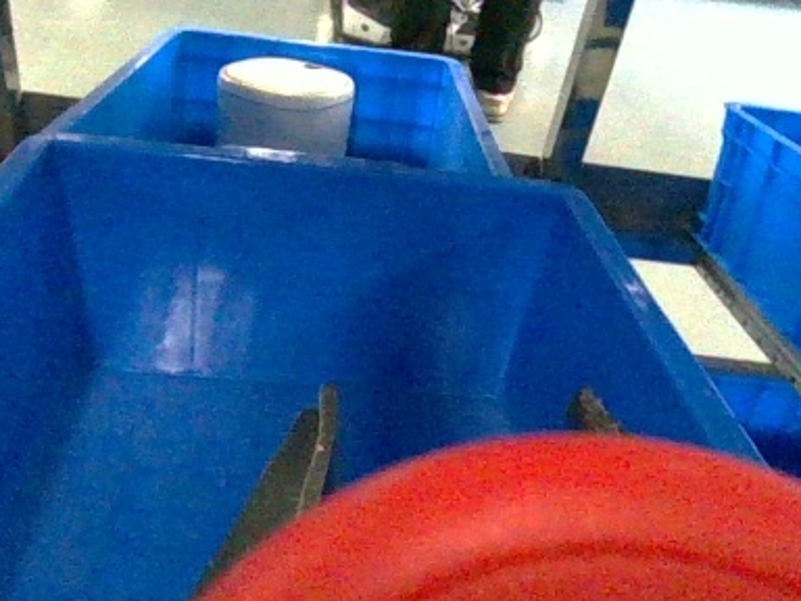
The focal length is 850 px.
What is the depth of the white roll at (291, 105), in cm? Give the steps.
Real size ≈ 13.6 cm
Endpoints: (217, 98), (350, 112)
Apparent size = sqrt((350 - 217)^2 + (112 - 98)^2) = 134 px
Distance = focal length * real size / apparent size = 850 * 13.6 / 134 = 86.3 cm
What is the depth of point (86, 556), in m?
0.45
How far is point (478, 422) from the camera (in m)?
0.59
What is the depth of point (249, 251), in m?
0.56
